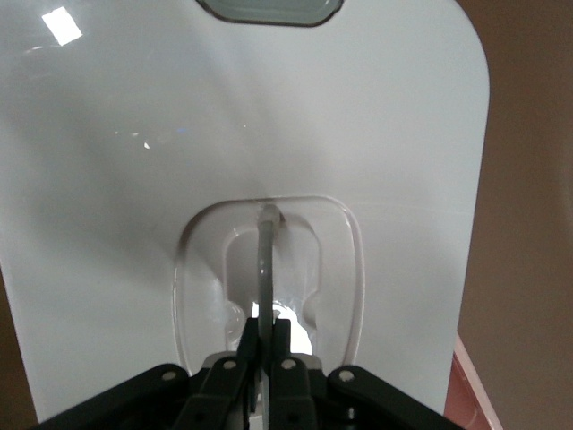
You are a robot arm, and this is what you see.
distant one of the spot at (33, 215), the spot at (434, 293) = The spot at (434, 293).
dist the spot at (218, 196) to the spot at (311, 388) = 0.12 meters.
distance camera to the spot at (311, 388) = 0.11 meters.
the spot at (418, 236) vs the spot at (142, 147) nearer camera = The spot at (142, 147).
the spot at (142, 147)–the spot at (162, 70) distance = 0.04 meters.
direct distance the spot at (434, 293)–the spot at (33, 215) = 0.24 meters.
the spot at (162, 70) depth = 0.16 meters.
